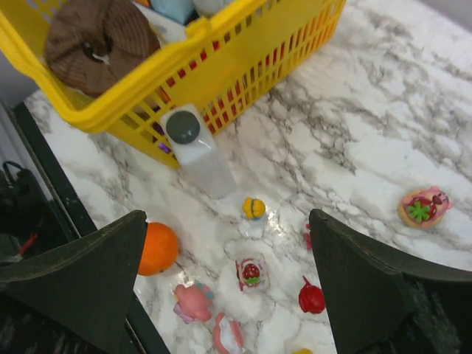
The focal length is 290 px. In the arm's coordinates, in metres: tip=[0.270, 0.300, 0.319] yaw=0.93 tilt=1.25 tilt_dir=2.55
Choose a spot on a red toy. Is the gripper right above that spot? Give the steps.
Red toy: pixel (310, 296)
Where the gripper would land: (259, 263)
Error right in the image: about 0.062 m
Error up in the image: about -0.042 m
Image right, in the arm's axes = (cos(yaw), sin(yaw)) = (cos(0.93), sin(0.93)) = (0.598, 0.802)
Image up, in the arm's axes = (-sin(yaw), cos(yaw)) = (-0.802, 0.598)
Move = error right * image right + error up * image up = 0.062 * (0.598, 0.802) + (-0.042) * (-0.802, 0.598) = (0.071, 0.025) m
New position = tip + move = (0.270, 0.300) + (0.071, 0.025) = (0.341, 0.325) m
Length of the move = sqrt(0.071^2 + 0.025^2) = 0.075 m
Lined up (within 0.02 m)? 0.075 >= 0.02, so no
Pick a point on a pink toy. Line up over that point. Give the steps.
Pink toy: pixel (194, 299)
Where the gripper would land: (259, 263)
Error right in the image: about -0.087 m
Error up in the image: about -0.044 m
Image right, in the arm's axes = (cos(yaw), sin(yaw)) = (cos(0.93), sin(0.93)) = (0.598, 0.802)
Image up, in the arm's axes = (-sin(yaw), cos(yaw)) = (-0.802, 0.598)
Move = error right * image right + error up * image up = -0.087 * (0.598, 0.802) + (-0.044) * (-0.802, 0.598) = (-0.017, -0.096) m
New position = tip + move = (0.270, 0.300) + (-0.017, -0.096) = (0.253, 0.204) m
Length of the move = sqrt((-0.017)^2 + (-0.096)^2) = 0.097 m
Lined up to begin with (within 0.02 m)? 0.097 >= 0.02, so no
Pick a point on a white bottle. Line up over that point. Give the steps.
White bottle: pixel (194, 145)
Where the gripper would land: (259, 263)
Error right in the image: about -0.059 m
Error up in the image: about 0.113 m
Image right, in the arm's axes = (cos(yaw), sin(yaw)) = (cos(0.93), sin(0.93)) = (0.598, 0.802)
Image up, in the arm's axes = (-sin(yaw), cos(yaw)) = (-0.802, 0.598)
Move = error right * image right + error up * image up = -0.059 * (0.598, 0.802) + 0.113 * (-0.802, 0.598) = (-0.126, 0.020) m
New position = tip + move = (0.270, 0.300) + (-0.126, 0.020) = (0.144, 0.320) m
Length of the move = sqrt((-0.126)^2 + 0.020^2) = 0.128 m
Lined up to begin with (within 0.02 m)? 0.128 >= 0.02, so no
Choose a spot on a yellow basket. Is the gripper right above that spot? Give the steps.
Yellow basket: pixel (234, 55)
Where the gripper would land: (259, 263)
Error right in the image: about -0.014 m
Error up in the image: about 0.231 m
Image right, in the arm's axes = (cos(yaw), sin(yaw)) = (cos(0.93), sin(0.93)) = (0.598, 0.802)
Image up, in the arm's axes = (-sin(yaw), cos(yaw)) = (-0.802, 0.598)
Move = error right * image right + error up * image up = -0.014 * (0.598, 0.802) + 0.231 * (-0.802, 0.598) = (-0.194, 0.127) m
New position = tip + move = (0.270, 0.300) + (-0.194, 0.127) = (0.076, 0.427) m
Length of the move = sqrt((-0.194)^2 + 0.127^2) = 0.232 m
Lined up (within 0.02 m)? 0.232 >= 0.02, so no
